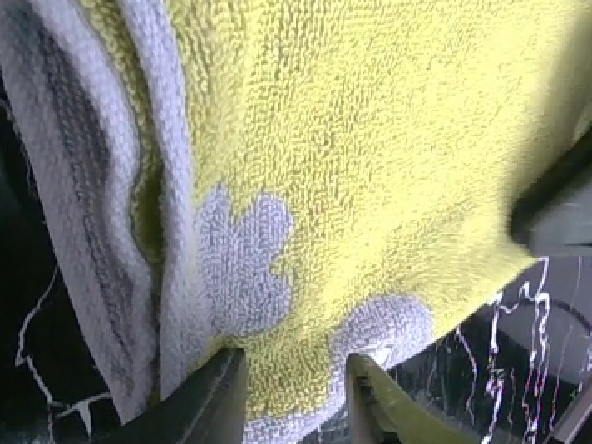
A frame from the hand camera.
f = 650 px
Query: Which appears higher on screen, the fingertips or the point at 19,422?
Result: The fingertips are higher in the image.
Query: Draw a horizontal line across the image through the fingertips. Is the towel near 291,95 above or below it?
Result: The towel near 291,95 appears above the fingertips in the image.
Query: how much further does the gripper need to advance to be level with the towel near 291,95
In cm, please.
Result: Roughly 2.8 centimetres ahead of the tips.
